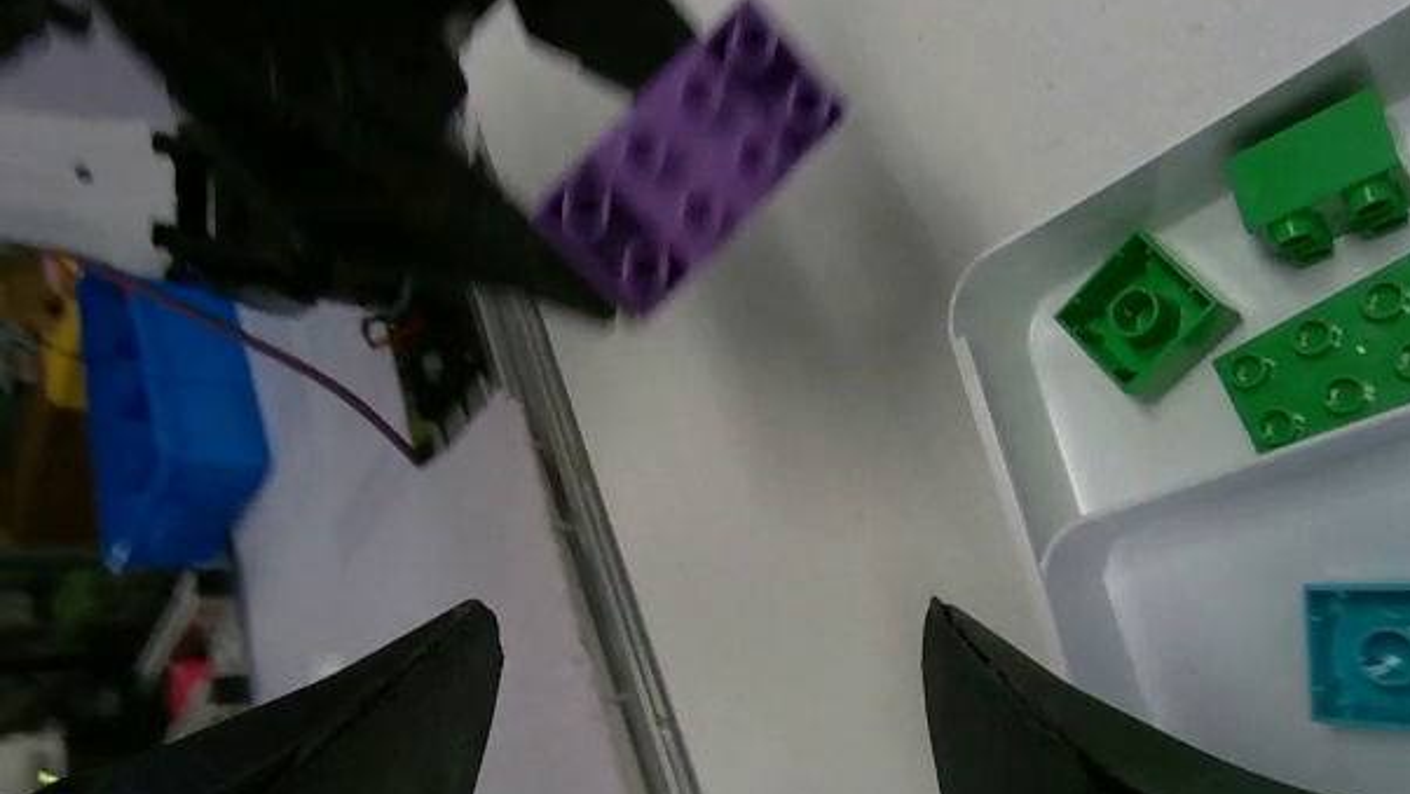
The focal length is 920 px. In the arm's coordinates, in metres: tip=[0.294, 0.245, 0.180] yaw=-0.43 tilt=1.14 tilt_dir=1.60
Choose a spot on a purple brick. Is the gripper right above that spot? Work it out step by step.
Purple brick: at (736, 108)
Going straight down, the gripper lands at: (1068, 608)
Offset right in the picture ≈ -0.018 m
Offset up in the picture ≈ 0.101 m
Picture right, in the arm's axes = (cos(yaw), sin(yaw)) = (cos(-0.43), sin(-0.43)) = (0.909, -0.417)
Picture up, in the arm's axes = (-sin(yaw), cos(yaw)) = (0.417, 0.909)
Move = offset right × picture right + offset up × picture up = -0.018 × (0.909, -0.417) + 0.101 × (0.417, 0.909) = (0.026, 0.099) m
Goal = tip + move = (0.294, 0.245) + (0.026, 0.099) = (0.320, 0.344) m
Distance to move = √(0.026² + 0.099²) = 0.102 m
Lined up (within 0.02 m)? 0.102 ≥ 0.02, so no
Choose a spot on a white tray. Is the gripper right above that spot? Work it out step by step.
White tray: at (1179, 542)
Going straight down, the gripper lands at: (1068, 608)
Offset right in the picture ≈ 0.019 m
Offset up in the picture ≈ 0.018 m
Picture right, in the arm's axes = (cos(yaw), sin(yaw)) = (cos(-0.43), sin(-0.43)) = (0.909, -0.417)
Picture up, in the arm's axes = (-sin(yaw), cos(yaw)) = (0.417, 0.909)
Move = offset right × picture right + offset up × picture up = 0.019 × (0.909, -0.417) + 0.018 × (0.417, 0.909) = (0.025, 0.008) m
Goal = tip + move = (0.294, 0.245) + (0.025, 0.008) = (0.319, 0.253) m
Distance to move = √(0.025² + 0.008²) = 0.026 m
Lined up (within 0.02 m)? 0.026 ≥ 0.02, so no
